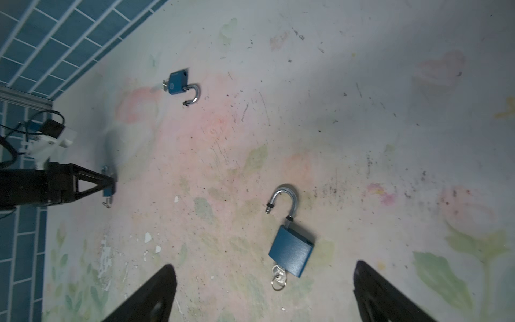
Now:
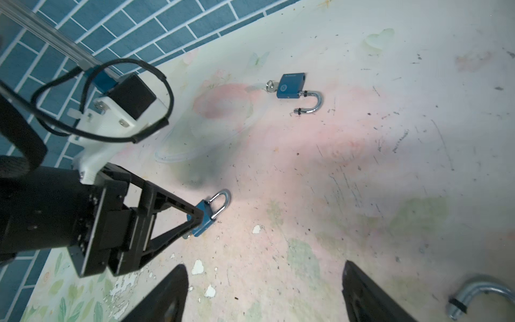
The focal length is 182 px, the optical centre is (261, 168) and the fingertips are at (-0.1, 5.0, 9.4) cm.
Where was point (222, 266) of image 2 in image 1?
[161, 231]
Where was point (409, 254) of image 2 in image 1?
[252, 185]
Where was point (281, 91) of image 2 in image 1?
[171, 89]
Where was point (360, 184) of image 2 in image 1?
[227, 149]
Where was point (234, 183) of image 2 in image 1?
[157, 171]
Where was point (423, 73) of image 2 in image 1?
[253, 55]
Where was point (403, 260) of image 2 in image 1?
[249, 190]
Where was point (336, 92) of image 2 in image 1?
[207, 81]
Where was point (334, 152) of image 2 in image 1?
[211, 130]
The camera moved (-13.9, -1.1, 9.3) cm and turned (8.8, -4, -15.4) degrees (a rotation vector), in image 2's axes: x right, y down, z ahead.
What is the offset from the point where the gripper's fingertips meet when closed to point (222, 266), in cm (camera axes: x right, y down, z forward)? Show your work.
In image 1: (161, 231)
Lens distortion: small
Corrected for the turn = (161, 231) rotated by (-8.8, 4, 15.4) degrees = (155, 232)
Shift in x = 155 - 222 = -67 px
Pixels from centre = 155 - 261 = -106 px
Depth = (focal length × move right - pixels from centre × move ahead) / shift = (182 × (-13.9) - (-106) × 9.3) / (-67) = (-2529.8 - (-985.8)) / (-67) = -1544 / (-67) = 23.0 cm
Right of the camera ≈ -5.0 cm
Down from the camera ≈ 11.6 cm
From the fingertips = (right, down, depth) - fingertips = (-5.0, 11.6, 23.0) - (-0.1, 5.0, 9.4) = (-4.9, 6.6, 13.6) cm
Would the fingertips close on that exact spot? no
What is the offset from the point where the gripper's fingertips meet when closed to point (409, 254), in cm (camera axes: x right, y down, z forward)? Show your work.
In image 1: (252, 185)
Lens distortion: small
Corrected for the turn = (252, 185) rotated by (-8.8, 4, 15.4) degrees = (256, 212)
Shift in x = 256 - 409 = -153 px
Pixels from centre = 256 - 261 = -5 px
Depth = (focal length × move right - pixels from centre × move ahead) / shift = (182 × (-13.9) - (-5) × 9.3) / (-153) = (-2529.8 - (-46.5)) / (-153) = -2483.3 / (-153) = 16.2 cm
Right of the camera ≈ 13.2 cm
Down from the camera ≈ 7.1 cm
From the fingertips = (right, down, depth) - fingertips = (13.2, 7.1, 16.2) - (-0.1, 5.0, 9.4) = (13.3, 2.1, 6.8) cm
Would the fingertips close on that exact spot? no
